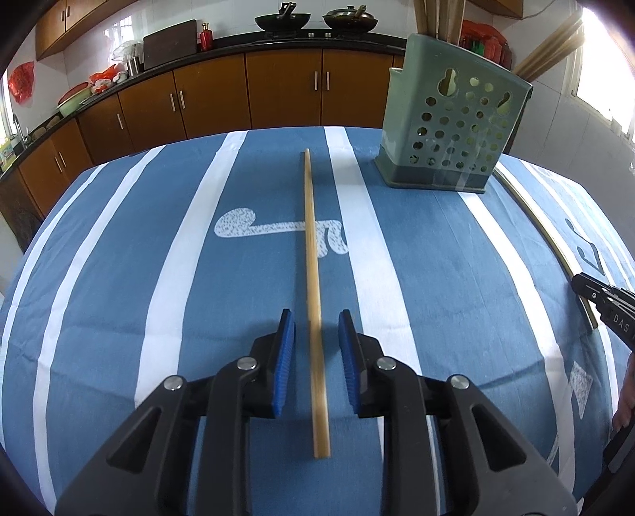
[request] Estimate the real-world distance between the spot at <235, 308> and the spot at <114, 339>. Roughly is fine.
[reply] 94 mm
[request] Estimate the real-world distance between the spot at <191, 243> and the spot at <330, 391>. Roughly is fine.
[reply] 142 mm
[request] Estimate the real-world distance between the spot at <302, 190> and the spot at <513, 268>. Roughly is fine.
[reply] 201 mm
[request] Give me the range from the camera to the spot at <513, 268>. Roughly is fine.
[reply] It's 160 mm away.
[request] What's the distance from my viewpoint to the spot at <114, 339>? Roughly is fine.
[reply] It's roughly 115 mm from the lens.
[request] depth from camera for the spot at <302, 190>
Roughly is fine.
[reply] 210 mm, roughly.
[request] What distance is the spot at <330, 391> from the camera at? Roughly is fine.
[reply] About 109 mm.
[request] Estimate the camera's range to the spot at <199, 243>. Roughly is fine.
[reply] Roughly 169 mm.
